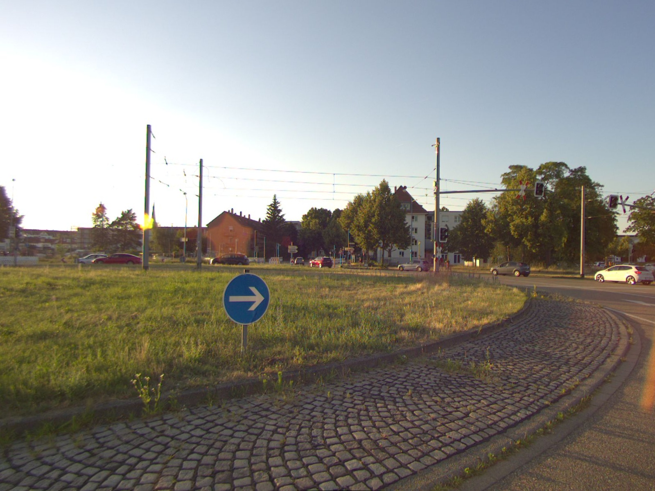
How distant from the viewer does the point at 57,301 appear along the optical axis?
8.34m

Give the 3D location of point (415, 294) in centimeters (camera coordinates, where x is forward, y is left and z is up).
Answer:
(1174, -260, -140)

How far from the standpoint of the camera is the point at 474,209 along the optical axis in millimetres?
58458

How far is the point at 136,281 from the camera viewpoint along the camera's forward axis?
12.5 meters

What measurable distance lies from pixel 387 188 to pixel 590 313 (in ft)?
162

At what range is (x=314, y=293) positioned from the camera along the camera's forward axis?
11195mm

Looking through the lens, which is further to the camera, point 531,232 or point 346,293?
point 531,232

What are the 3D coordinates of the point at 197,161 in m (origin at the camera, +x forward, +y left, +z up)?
(33.50, 10.59, 6.61)

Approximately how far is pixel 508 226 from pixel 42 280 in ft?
137

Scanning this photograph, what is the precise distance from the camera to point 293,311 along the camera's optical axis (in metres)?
7.61

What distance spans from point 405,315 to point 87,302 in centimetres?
602

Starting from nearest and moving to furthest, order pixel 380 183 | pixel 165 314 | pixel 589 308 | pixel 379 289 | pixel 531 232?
pixel 165 314
pixel 589 308
pixel 379 289
pixel 531 232
pixel 380 183

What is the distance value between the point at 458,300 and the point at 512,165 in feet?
154

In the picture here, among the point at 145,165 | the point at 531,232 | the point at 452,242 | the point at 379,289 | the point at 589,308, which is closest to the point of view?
the point at 589,308

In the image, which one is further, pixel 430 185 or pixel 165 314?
pixel 430 185

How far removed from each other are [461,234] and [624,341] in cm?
5325

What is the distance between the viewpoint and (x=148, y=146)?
985 inches

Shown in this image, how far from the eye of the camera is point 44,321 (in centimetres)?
561

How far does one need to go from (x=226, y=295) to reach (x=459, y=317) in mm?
4914

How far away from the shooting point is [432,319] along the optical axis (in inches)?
291

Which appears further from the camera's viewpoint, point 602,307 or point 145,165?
point 145,165

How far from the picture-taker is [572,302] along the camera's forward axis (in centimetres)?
1182

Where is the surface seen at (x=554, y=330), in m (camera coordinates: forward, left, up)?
(7.20, -4.15, -1.50)
